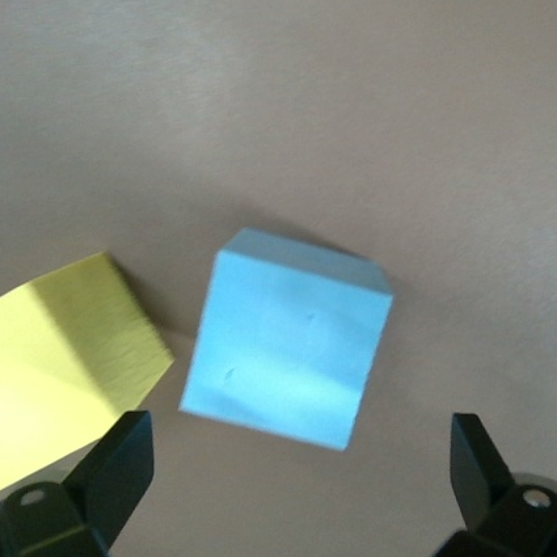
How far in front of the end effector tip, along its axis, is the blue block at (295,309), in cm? 1.3cm
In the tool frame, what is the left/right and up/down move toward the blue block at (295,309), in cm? Left 0.3cm and up 4.0cm
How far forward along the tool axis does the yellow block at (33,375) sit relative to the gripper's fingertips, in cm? 1.2cm
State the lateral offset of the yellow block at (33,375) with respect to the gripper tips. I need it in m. Left 0.094m
